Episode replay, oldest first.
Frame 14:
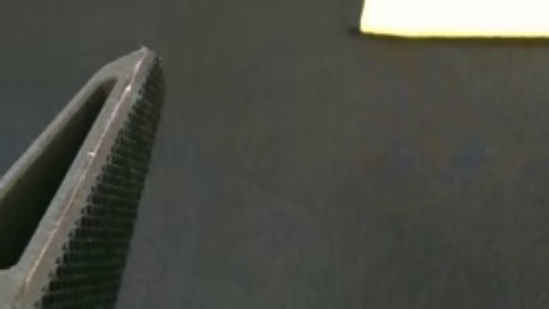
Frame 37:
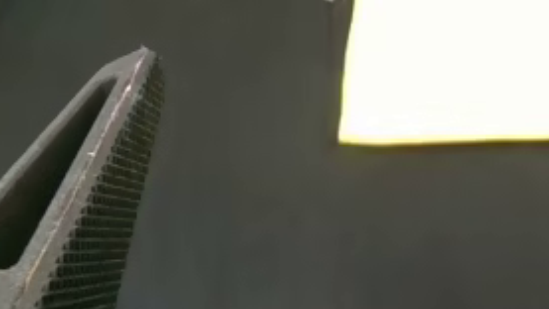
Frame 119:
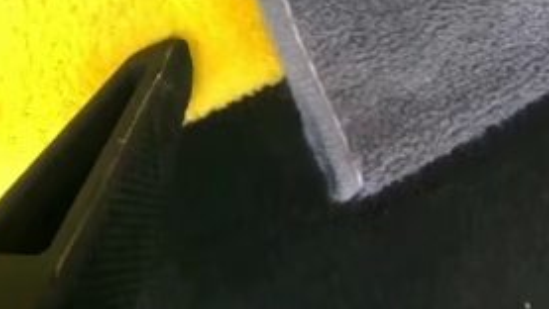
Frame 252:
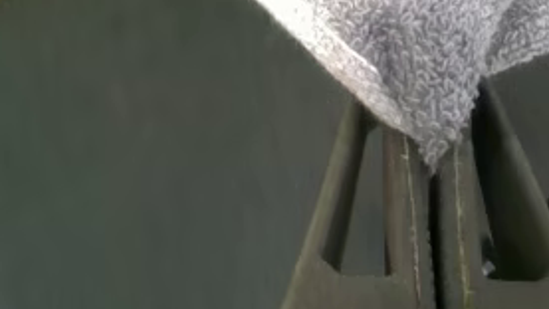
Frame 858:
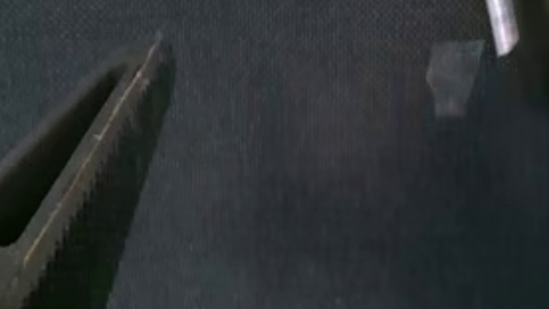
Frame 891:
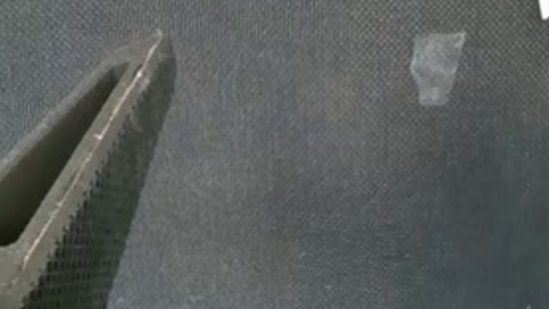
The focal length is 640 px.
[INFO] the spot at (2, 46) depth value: 21.2 cm
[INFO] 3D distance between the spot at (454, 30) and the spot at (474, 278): 9.2 cm
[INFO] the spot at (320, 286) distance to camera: 23.1 cm
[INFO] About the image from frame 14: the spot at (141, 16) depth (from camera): 43.9 cm
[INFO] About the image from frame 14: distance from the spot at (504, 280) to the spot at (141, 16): 28.7 cm
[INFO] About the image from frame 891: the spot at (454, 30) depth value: 21.6 cm
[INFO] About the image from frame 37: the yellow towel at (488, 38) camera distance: 51.2 cm
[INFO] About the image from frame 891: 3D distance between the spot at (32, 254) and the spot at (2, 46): 15.0 cm
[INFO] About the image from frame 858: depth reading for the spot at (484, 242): 22.4 cm
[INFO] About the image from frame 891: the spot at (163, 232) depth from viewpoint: 22.5 cm
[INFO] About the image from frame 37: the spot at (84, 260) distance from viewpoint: 9.0 cm
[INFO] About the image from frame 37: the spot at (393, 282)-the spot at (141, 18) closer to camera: the spot at (393, 282)
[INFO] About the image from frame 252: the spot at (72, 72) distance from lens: 25.6 cm
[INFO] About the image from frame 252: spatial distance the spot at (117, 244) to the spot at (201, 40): 8.9 cm
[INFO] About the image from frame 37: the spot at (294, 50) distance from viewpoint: 53.7 cm
